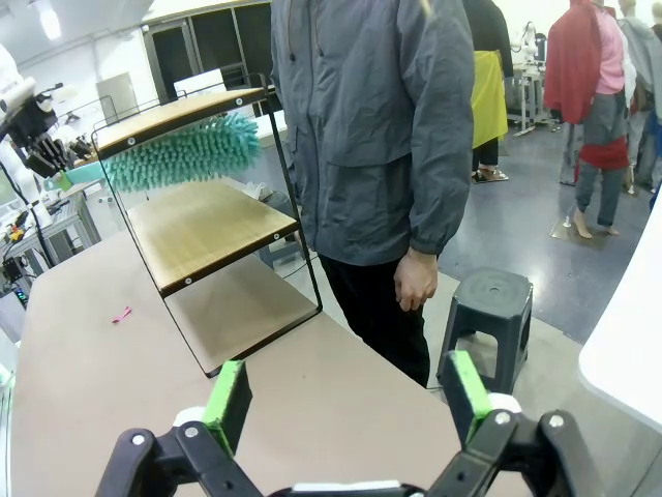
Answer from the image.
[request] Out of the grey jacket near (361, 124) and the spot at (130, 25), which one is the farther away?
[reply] The spot at (130, 25).
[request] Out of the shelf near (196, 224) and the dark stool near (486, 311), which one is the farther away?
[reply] The dark stool.
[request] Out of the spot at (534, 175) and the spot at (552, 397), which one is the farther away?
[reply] The spot at (534, 175).
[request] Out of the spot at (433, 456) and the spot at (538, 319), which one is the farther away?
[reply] The spot at (538, 319).
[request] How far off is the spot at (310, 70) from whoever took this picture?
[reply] Roughly 62.6 centimetres.
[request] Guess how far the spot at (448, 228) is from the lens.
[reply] Roughly 58.0 centimetres.
